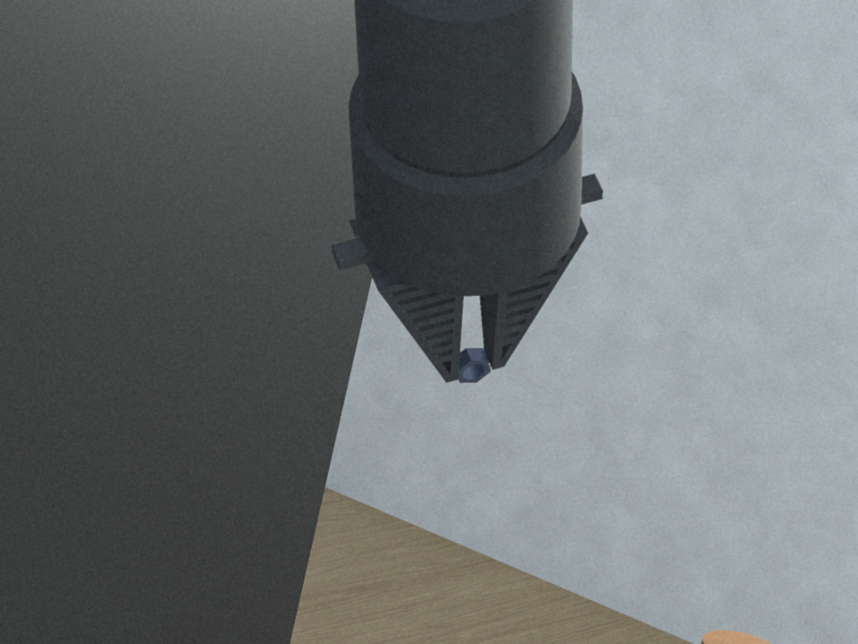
Q1. From the camera, how far is pixel (588,117) in m?
A1. ~3.78m.

Q2. From where this photo was taken, how far away is pixel (785,190) in m?
A2. ~3.67m.

Q3. I'm trying to tell which is farther from the camera, pixel (791,452) or the nut located at (473,365).
A3. Pixel (791,452).

Q4. Depth of pixel (555,239) from the viewer in m?
A4. ~1.20m.

Q5. Pixel (342,233) further away than pixel (422,323)? True or false?
A5. True.

Q6. how far away is pixel (413,189) from the camera in this shot
Answer in m.
A6. ~1.17m.

Q7. Distance, pixel (791,452) to pixel (422,323) in m?
A7. ~2.49m.

Q8. What's the 3D distance pixel (588,117) to the nut located at (473,365) in m?
A8. ~2.49m.

